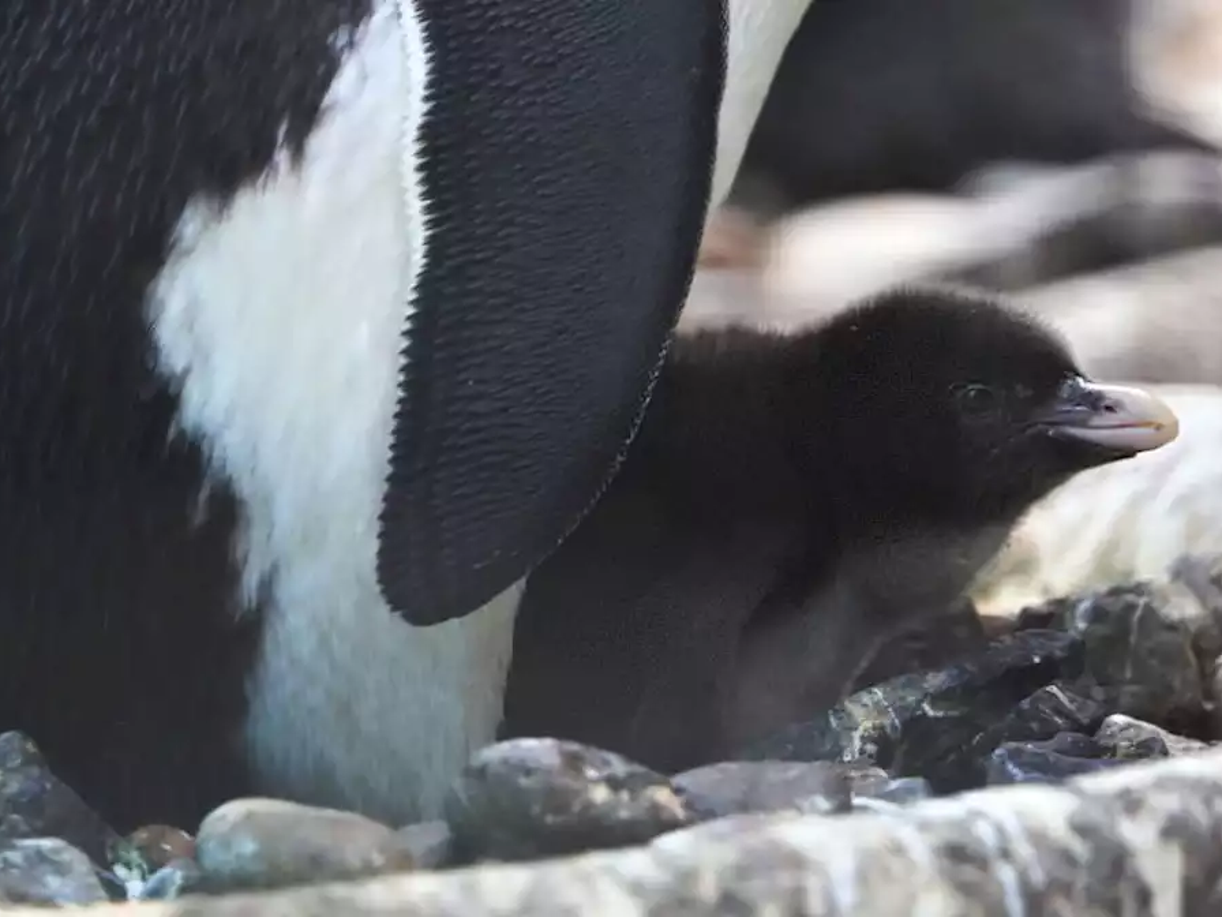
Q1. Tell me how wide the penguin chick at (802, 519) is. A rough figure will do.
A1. 3 inches

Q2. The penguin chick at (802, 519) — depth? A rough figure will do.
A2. 22 inches

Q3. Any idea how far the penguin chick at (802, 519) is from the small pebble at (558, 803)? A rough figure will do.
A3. 7 inches

